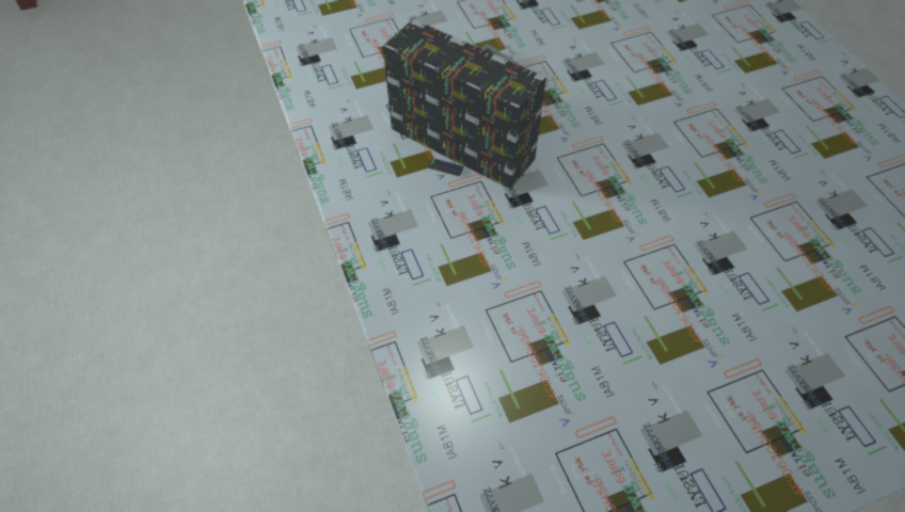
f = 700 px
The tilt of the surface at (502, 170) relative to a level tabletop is 90 deg.
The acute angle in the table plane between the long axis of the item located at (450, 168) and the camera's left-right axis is 20 deg.
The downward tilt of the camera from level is 56 deg.
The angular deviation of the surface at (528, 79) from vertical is 90 deg.
